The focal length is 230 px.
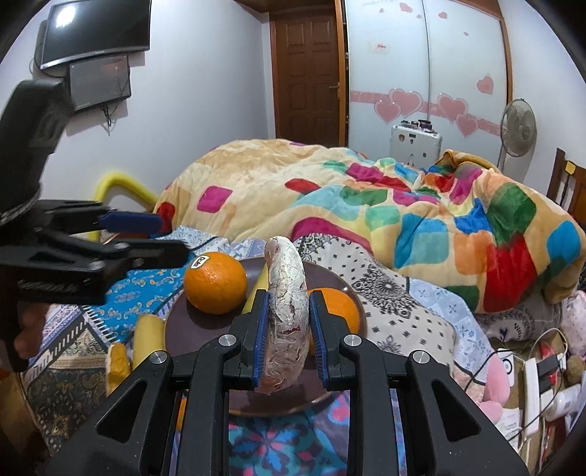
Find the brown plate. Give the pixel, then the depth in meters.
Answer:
[330,278], 0.246 meters

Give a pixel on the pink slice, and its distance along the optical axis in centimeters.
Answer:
(284, 315), 9.8 centimeters

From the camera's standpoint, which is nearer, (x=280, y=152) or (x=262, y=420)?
(x=262, y=420)

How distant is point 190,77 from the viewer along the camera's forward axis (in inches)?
49.39

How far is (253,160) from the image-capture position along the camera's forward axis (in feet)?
2.292

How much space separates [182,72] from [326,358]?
1.848 meters

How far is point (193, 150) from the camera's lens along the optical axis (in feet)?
5.046

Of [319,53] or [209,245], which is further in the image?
[319,53]

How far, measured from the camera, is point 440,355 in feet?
0.527

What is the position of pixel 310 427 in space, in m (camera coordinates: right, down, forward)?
(0.018, 0.140, 0.129)

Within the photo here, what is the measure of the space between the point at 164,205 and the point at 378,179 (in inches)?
29.23

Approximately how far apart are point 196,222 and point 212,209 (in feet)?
0.181

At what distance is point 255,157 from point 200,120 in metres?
1.204

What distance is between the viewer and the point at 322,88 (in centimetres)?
200.8

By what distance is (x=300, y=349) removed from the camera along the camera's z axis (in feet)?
0.318

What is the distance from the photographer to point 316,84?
200.7 centimetres

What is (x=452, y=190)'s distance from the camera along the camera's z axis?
60.7cm

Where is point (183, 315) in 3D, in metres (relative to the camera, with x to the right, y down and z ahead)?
(-0.108, 0.076, 0.212)

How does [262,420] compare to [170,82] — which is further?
[170,82]
